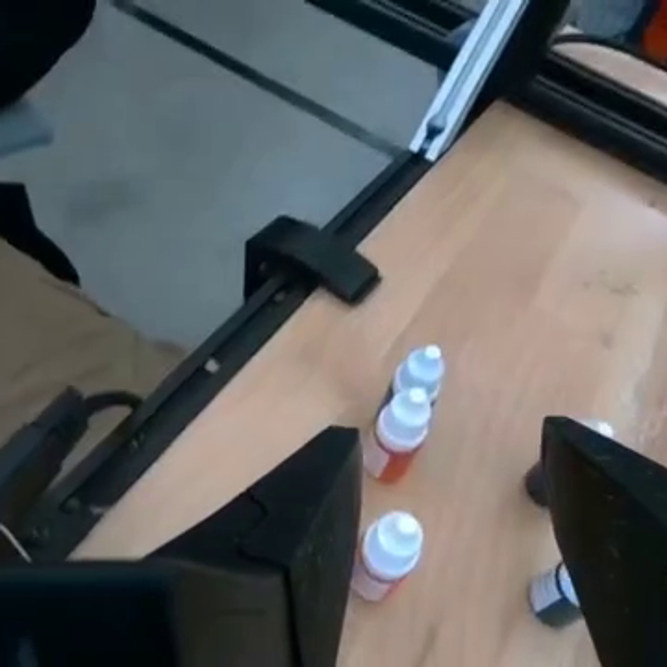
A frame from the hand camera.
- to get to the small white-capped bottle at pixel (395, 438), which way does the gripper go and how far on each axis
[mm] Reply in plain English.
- Roughly 11 mm to the left, 50 mm down and 86 mm forward.
